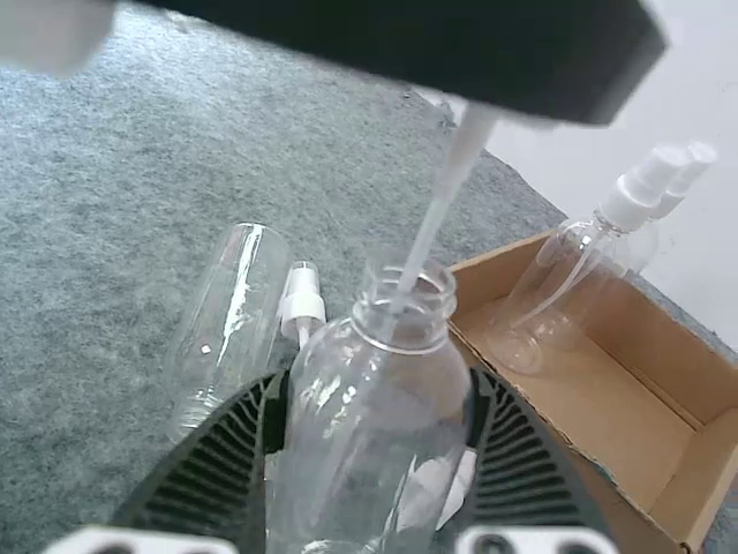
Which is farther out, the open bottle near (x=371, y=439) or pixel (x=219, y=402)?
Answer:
Pixel (x=219, y=402)
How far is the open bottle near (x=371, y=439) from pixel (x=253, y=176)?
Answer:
27.0 cm
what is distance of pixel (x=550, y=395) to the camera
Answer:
30.8 cm
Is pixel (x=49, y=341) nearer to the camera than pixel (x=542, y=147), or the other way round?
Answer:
Pixel (x=49, y=341)
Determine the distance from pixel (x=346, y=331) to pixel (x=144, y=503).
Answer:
5.1 cm
